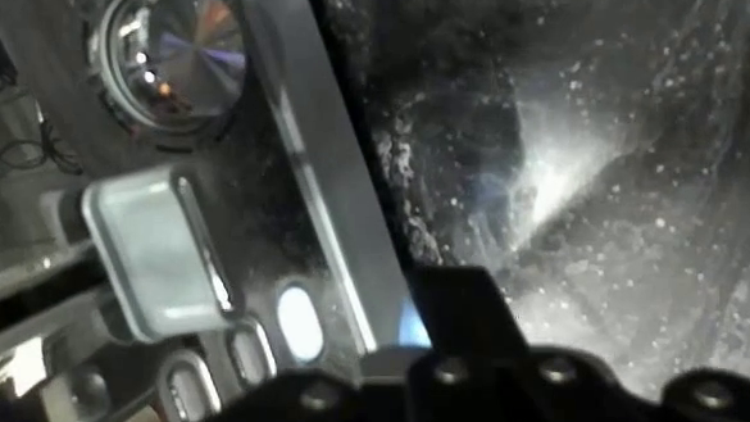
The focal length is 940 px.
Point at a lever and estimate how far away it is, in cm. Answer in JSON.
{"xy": [157, 250], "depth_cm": 16.5}
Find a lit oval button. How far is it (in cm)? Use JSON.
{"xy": [300, 323], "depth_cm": 20.7}
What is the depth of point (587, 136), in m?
0.196
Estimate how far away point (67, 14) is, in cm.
18.3
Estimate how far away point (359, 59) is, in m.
0.226
